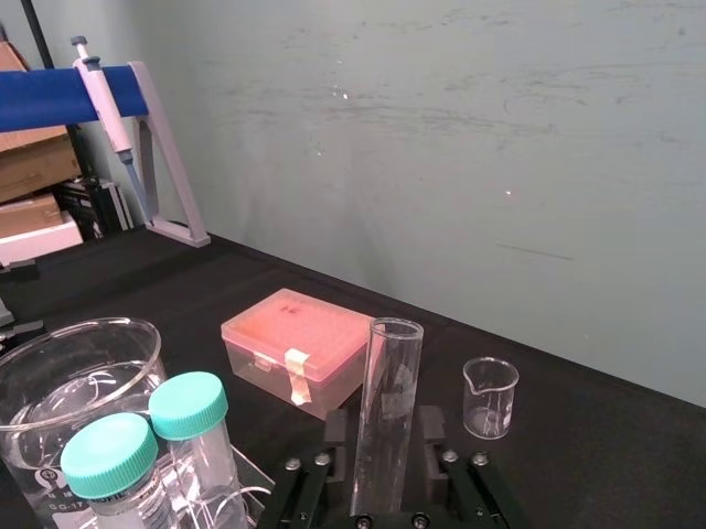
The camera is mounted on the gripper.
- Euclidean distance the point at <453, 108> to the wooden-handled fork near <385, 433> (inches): not visible
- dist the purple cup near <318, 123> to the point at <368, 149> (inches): no purple cup in this image
